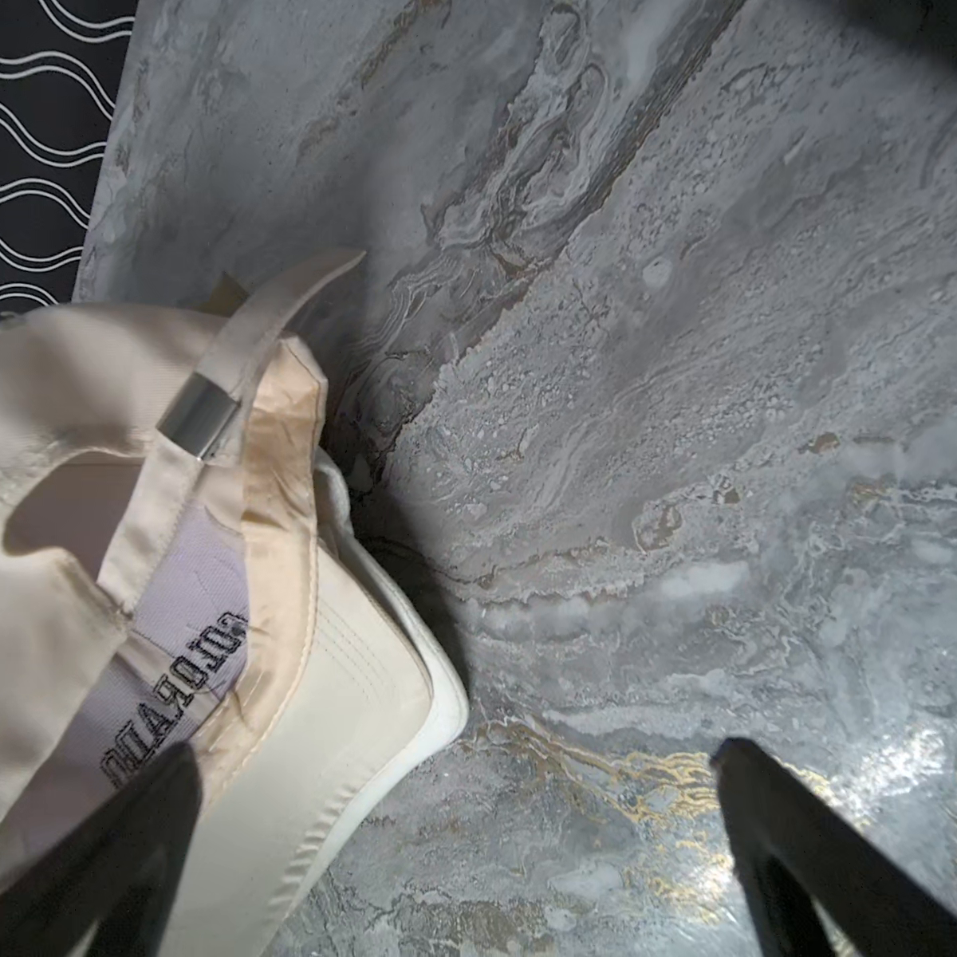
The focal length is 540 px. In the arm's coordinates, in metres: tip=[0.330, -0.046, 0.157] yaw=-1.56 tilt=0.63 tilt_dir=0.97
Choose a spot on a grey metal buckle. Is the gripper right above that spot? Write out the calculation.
Grey metal buckle: at (194, 423)
Spot straight below the gripper: (654, 559)
Gap right in the image ~ -0.120 m
Gap up in the image ~ 0.053 m
Image right, in the arm's axes = (cos(yaw), sin(yaw)) = (cos(-1.56), sin(-1.56)) = (0.011, -1.000)
Image up, in the arm's axes = (-sin(yaw), cos(yaw)) = (1.000, 0.011)
Move = gap right * image right + gap up * image up = -0.120 * (0.011, -1.000) + 0.053 * (1.000, 0.011) = (0.052, 0.121) m
Goal = tip + move = (0.330, -0.046) + (0.052, 0.121) = (0.382, 0.075) m
Length of the move = sqrt(0.052**2 + 0.121**2) = 0.132 m
Lined up (within 0.02 m)? 0.132 >= 0.02, so no
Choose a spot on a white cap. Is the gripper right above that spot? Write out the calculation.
White cap: at (40, 586)
Spot straight below the gripper: (654, 559)
Gap right in the image ~ -0.155 m
Gap up in the image ~ 0.006 m, ignoring height (the point only appears below the landing spot because of the viewpoint)
Image right, in the arm's axes = (cos(yaw), sin(yaw)) = (cos(-1.56), sin(-1.56)) = (0.011, -1.000)
Image up, in the arm's axes = (-sin(yaw), cos(yaw)) = (1.000, 0.011)
Move = gap right * image right + gap up * image up = -0.155 * (0.011, -1.000) + 0.006 * (1.000, 0.011) = (0.004, 0.155) m
Goal = tip + move = (0.330, -0.046) + (0.004, 0.155) = (0.334, 0.109) m
Length of the move = sqrt(0.004**2 + 0.155**2) = 0.155 m
Lined up (within 0.02 m)? 0.155 >= 0.02, so no
